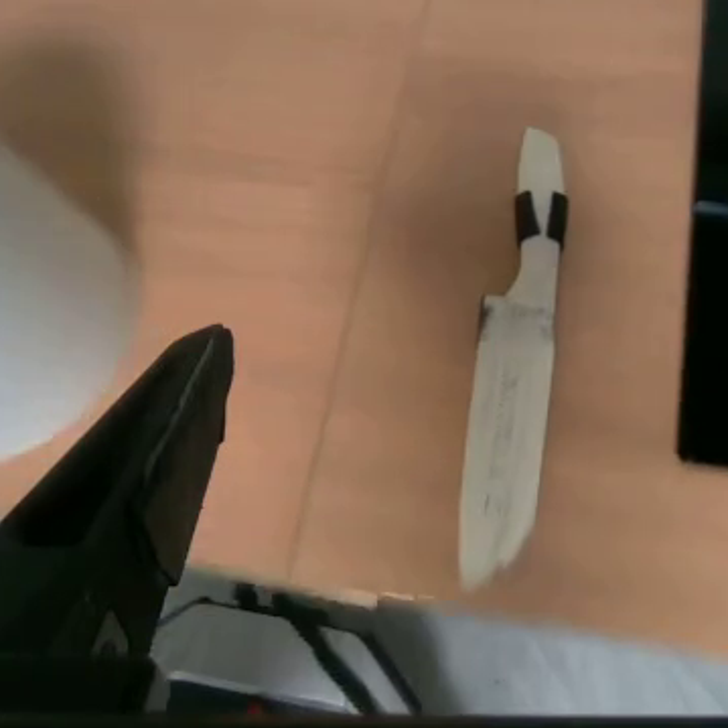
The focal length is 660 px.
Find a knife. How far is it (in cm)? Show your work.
Pixel: (507, 439)
Opposite edges: (477, 356), (551, 364)
Span in pixels = sqrt((551 - 477)^2 + (364 - 356)^2) = 74 px
True span: about 4.5 cm
Depth = focal length * true span / span in pixels = 660 * 4.5 / 74 = 40.1 cm
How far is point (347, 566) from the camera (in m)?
0.364
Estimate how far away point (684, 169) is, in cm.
44.3
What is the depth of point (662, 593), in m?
0.350
